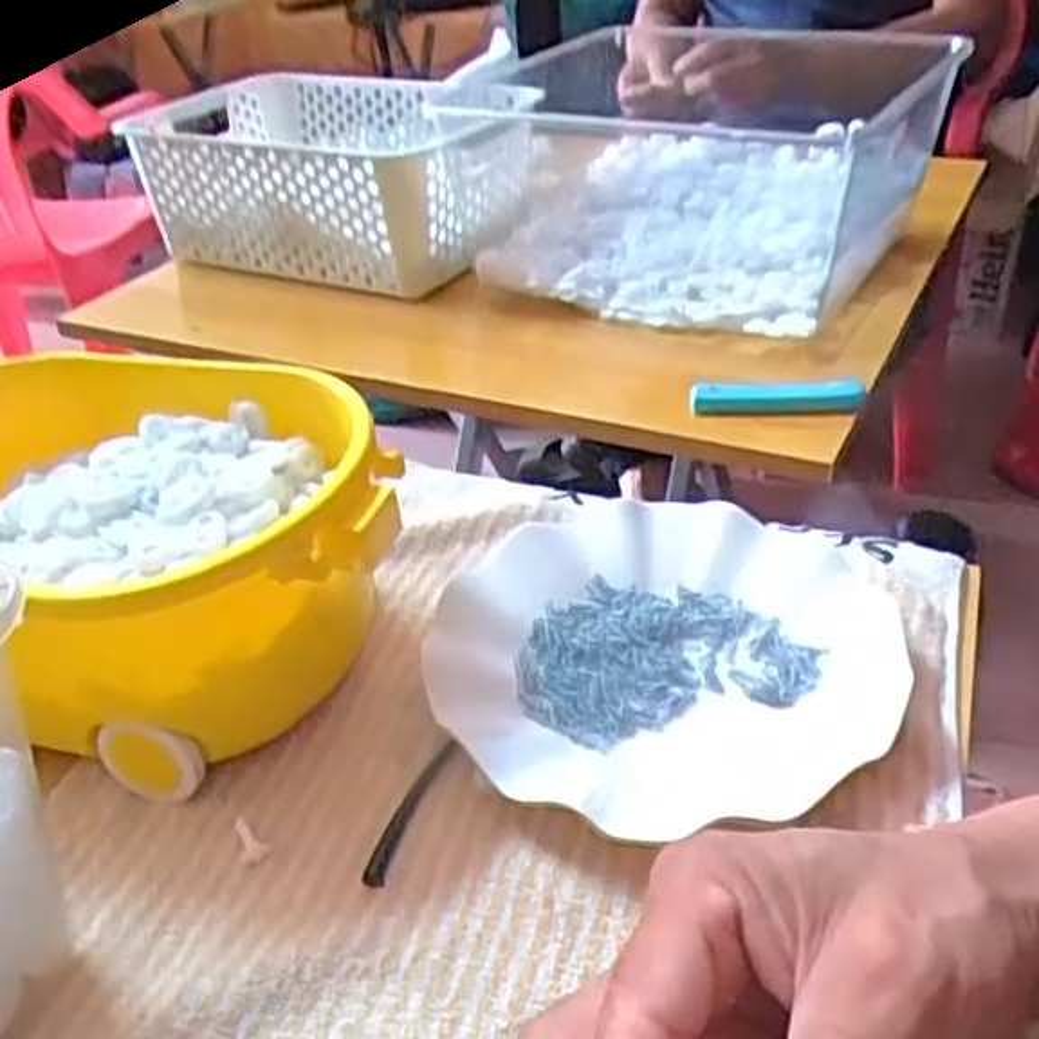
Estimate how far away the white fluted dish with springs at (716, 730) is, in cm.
42.9
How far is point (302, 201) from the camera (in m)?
0.796
